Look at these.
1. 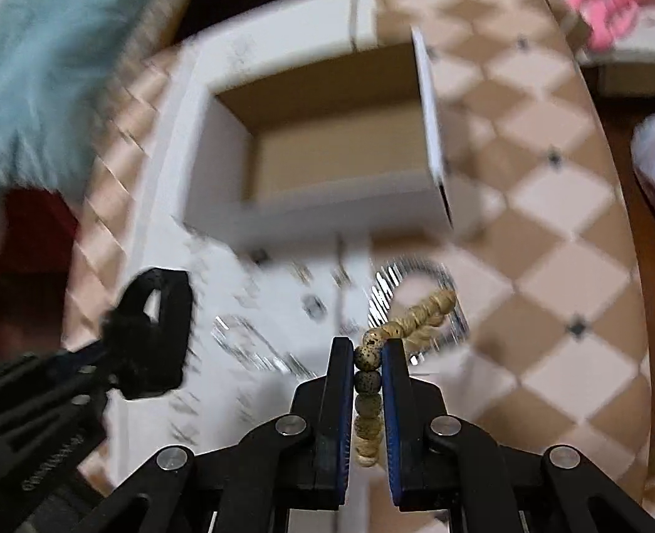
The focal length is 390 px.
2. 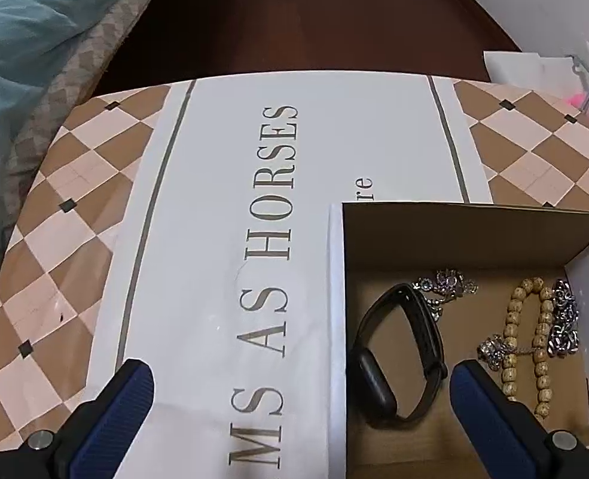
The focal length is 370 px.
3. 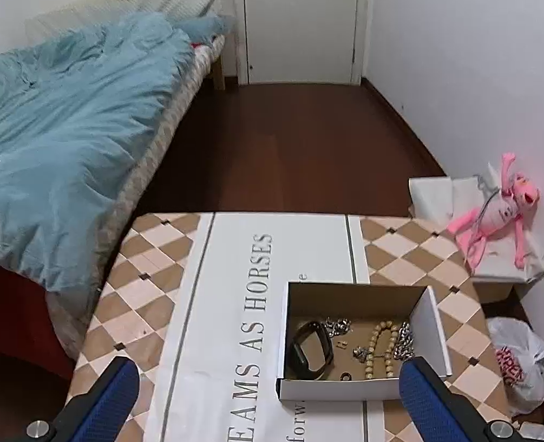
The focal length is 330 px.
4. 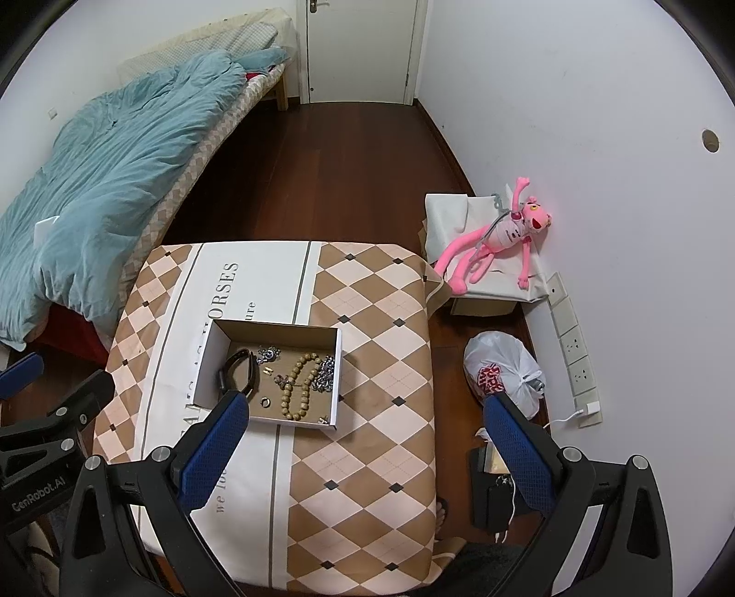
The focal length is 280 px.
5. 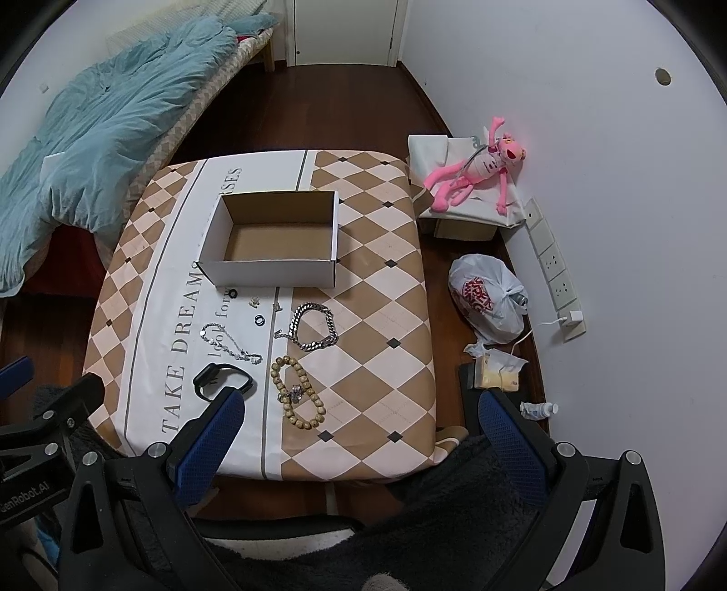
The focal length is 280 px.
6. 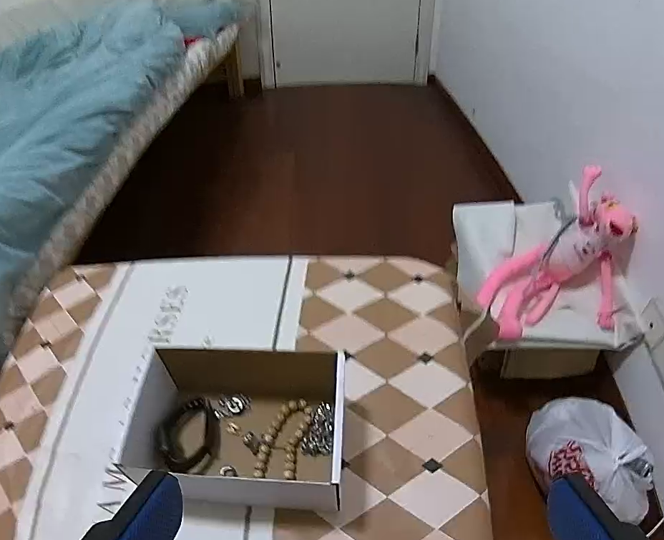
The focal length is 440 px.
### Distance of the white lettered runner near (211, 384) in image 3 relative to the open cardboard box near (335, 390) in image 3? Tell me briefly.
Around 14.6 centimeters, point to point.

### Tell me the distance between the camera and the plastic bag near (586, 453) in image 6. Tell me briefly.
Depth: 60.2 centimeters.

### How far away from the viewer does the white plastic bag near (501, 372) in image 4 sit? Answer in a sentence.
It's roughly 67.8 centimeters from the lens.

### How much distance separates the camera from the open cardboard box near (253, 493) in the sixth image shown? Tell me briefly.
Roughly 30.6 centimeters.

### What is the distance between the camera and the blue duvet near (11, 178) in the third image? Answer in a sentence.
I'd estimate 41.1 centimeters.

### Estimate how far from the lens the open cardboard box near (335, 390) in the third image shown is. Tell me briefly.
29.9 centimeters, roughly.

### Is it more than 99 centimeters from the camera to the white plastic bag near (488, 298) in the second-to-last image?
nope

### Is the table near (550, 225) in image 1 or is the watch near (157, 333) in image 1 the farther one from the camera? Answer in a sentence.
The more distant is the table.

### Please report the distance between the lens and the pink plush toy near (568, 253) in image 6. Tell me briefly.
Approximately 82.9 centimeters.

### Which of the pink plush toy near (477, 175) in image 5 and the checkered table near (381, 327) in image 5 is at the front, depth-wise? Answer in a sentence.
I'd say the checkered table.

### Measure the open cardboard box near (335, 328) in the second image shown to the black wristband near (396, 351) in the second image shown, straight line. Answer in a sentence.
They're about 7.9 centimeters apart.

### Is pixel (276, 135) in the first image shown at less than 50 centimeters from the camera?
yep

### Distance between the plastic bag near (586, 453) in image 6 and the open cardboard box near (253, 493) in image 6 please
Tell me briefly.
58.6 centimeters

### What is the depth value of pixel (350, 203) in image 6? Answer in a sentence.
It's 146.9 centimeters away.

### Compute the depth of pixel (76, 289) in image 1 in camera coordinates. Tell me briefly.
Somewhere near 40.3 centimeters.

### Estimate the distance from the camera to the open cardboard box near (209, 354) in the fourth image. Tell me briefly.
Roughly 33.2 centimeters.

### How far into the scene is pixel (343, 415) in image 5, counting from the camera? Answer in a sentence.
It's roughly 32.3 centimeters from the lens.

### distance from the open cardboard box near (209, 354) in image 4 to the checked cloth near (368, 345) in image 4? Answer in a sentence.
It's about 22.5 centimeters.

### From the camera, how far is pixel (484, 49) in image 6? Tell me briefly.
Depth: 152.9 centimeters.

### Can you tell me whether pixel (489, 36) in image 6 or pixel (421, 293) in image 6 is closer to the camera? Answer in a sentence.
Pixel (421, 293) in image 6 sits closer.

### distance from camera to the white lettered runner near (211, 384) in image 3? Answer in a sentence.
I'd say 34.7 centimeters.

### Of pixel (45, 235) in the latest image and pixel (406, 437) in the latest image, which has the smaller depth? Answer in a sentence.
The closer one is pixel (406, 437) in the latest image.

